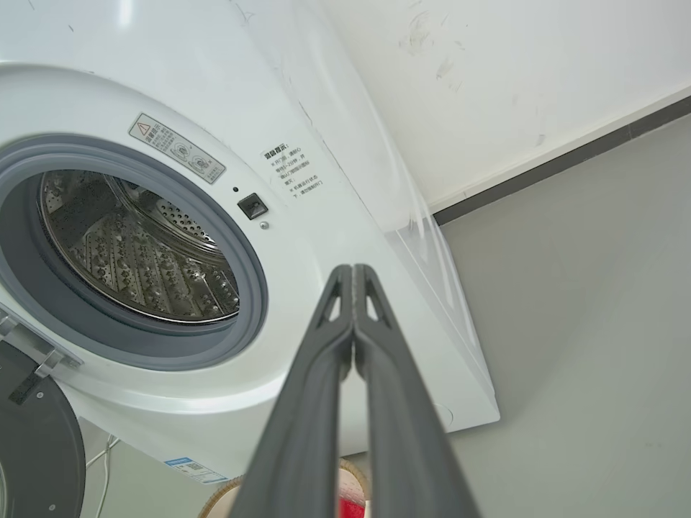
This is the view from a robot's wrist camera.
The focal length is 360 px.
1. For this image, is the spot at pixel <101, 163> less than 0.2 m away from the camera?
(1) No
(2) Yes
(1) No
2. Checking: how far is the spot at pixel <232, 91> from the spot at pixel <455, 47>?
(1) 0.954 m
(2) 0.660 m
(2) 0.660 m
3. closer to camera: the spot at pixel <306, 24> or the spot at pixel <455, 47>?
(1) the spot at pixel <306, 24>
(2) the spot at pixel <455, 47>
(1) the spot at pixel <306, 24>
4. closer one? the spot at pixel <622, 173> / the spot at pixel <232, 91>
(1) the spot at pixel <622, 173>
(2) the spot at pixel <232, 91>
(2) the spot at pixel <232, 91>
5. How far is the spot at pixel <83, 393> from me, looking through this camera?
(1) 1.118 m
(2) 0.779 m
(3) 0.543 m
(3) 0.543 m
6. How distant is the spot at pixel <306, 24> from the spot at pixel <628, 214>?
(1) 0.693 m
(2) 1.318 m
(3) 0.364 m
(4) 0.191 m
(1) 0.693 m
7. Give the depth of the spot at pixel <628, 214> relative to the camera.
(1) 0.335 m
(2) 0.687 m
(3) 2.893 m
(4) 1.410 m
(2) 0.687 m
